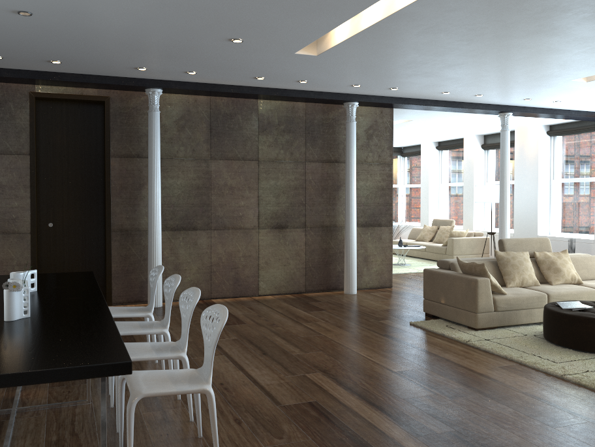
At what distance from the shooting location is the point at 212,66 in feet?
22.2

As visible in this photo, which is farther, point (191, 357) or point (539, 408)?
point (191, 357)

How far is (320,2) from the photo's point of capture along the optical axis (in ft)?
14.9

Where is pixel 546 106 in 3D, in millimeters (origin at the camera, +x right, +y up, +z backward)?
(4204, 1969, -9834)

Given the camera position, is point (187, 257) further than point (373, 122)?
No

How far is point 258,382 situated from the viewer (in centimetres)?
458

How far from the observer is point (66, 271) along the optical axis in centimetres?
776

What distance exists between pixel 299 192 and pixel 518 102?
387 centimetres

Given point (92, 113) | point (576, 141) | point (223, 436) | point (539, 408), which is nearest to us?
point (223, 436)

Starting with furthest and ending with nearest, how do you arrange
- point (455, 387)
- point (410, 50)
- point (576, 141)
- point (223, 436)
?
point (576, 141), point (410, 50), point (455, 387), point (223, 436)

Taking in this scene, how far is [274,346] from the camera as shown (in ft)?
18.7

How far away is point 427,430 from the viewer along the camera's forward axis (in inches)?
144

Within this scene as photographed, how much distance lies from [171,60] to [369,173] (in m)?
3.91

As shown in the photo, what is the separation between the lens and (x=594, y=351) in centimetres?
540

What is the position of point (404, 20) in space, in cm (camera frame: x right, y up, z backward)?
(93, 176, -503)

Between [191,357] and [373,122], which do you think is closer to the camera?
[191,357]

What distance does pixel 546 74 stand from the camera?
7243mm

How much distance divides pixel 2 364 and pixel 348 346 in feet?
12.2

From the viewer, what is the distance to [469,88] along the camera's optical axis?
322 inches

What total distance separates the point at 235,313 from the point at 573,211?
799 centimetres

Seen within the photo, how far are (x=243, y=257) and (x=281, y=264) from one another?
61cm

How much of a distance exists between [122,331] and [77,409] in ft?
2.04

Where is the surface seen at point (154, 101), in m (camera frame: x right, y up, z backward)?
(-1.90, 1.61, -7.60)
